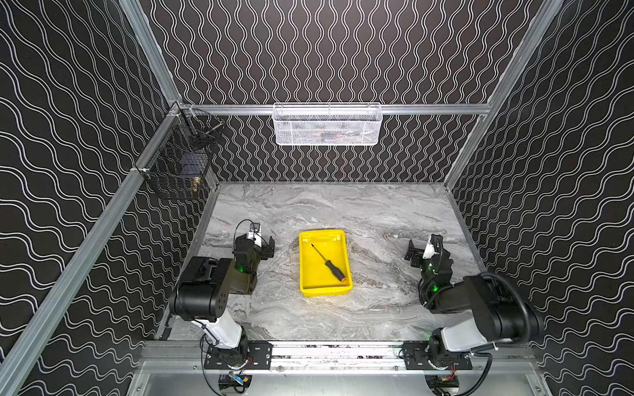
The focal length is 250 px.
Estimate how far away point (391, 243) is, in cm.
102.0
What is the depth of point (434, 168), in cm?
120.4
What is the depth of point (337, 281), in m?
0.902
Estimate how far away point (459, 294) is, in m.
0.595
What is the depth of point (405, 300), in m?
0.871
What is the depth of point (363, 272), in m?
0.938
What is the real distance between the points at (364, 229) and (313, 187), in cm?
33.6
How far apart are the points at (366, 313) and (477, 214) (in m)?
0.638
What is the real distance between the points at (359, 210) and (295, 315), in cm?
53.0
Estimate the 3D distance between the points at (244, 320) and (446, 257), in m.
0.679
